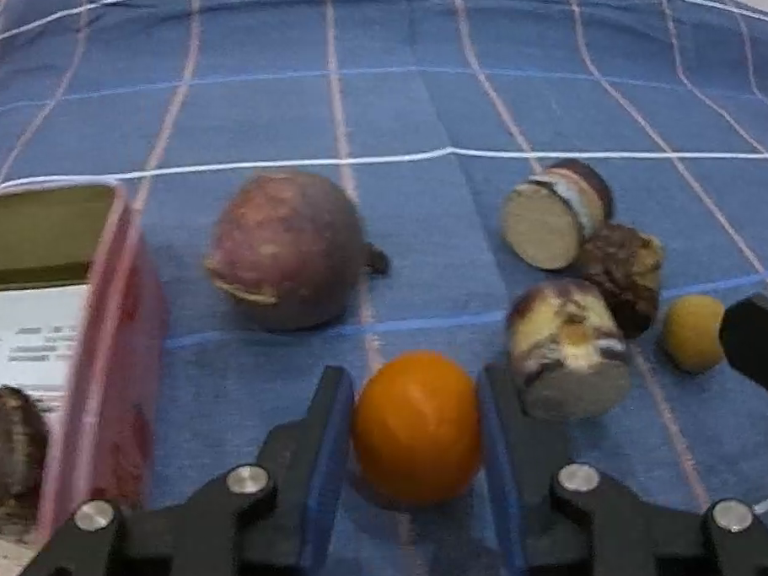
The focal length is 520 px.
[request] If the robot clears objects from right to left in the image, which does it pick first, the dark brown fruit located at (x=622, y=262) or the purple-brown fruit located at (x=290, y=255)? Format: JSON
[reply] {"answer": "the dark brown fruit"}
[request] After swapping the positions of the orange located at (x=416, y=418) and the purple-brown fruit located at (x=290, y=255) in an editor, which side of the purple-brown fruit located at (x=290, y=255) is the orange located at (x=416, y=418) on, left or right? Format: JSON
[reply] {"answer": "left"}
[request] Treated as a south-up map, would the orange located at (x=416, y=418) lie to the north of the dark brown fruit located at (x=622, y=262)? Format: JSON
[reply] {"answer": "yes"}
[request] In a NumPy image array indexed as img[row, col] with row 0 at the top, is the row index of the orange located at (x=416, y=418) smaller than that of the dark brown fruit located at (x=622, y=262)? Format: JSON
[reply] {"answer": "no"}
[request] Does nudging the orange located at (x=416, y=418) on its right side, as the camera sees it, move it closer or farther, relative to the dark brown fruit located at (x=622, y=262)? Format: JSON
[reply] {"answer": "farther"}
